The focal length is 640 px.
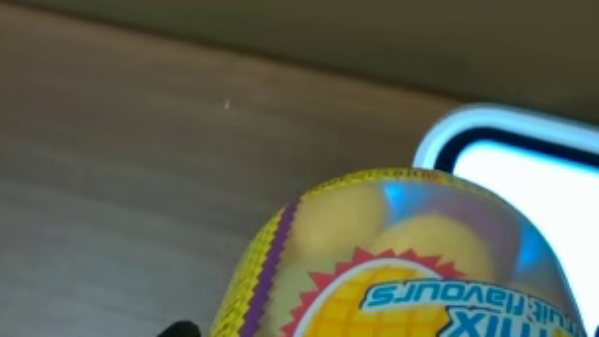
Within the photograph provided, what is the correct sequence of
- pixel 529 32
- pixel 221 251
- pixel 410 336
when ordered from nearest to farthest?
pixel 410 336, pixel 529 32, pixel 221 251

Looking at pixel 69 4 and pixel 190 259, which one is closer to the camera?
pixel 190 259

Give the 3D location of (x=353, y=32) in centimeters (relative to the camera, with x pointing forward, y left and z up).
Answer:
(32.7, -2.9, 7.0)

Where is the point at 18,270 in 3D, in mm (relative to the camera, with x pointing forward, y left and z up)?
(320, 126, -46)

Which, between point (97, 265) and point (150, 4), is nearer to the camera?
point (97, 265)

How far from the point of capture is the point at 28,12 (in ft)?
1.336

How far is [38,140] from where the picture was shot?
355 mm

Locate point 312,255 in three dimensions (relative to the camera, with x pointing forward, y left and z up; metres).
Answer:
(0.087, -0.002, -0.011)

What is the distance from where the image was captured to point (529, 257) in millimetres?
86

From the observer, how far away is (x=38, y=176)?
0.344 m

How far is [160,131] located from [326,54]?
0.096 meters

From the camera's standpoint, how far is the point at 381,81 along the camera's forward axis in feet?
1.108

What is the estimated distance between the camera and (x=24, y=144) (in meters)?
0.356

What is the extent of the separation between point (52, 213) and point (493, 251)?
0.287 m

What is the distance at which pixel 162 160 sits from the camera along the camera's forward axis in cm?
33.5

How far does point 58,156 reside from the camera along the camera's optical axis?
13.71 inches

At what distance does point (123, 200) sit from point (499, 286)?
273 millimetres

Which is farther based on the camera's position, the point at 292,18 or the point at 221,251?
the point at 292,18

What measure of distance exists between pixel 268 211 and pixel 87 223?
3.43 inches

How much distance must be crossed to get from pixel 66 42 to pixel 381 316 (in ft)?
1.171

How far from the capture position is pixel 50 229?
12.87 inches

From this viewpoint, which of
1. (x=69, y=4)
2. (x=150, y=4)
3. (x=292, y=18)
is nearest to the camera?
(x=292, y=18)

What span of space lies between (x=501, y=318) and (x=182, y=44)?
32.3 centimetres
